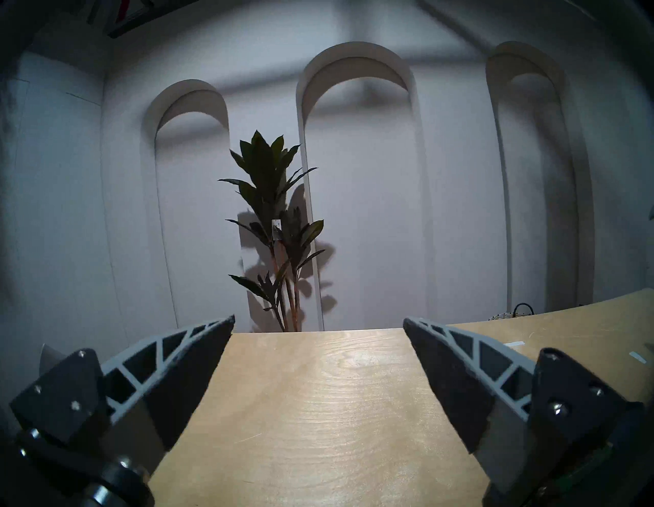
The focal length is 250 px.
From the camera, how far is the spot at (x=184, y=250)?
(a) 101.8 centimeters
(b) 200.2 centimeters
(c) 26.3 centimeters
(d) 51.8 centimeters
(b) 200.2 centimeters
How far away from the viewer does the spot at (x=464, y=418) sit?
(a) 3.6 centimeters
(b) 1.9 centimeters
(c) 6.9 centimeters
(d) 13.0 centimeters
(c) 6.9 centimeters
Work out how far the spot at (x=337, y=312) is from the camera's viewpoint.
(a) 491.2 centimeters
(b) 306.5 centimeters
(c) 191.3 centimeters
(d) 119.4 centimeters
(c) 191.3 centimeters
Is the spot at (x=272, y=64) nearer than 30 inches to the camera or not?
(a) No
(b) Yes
(a) No
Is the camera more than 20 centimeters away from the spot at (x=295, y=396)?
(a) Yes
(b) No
(a) Yes
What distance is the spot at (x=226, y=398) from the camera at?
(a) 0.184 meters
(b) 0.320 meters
(b) 0.320 meters
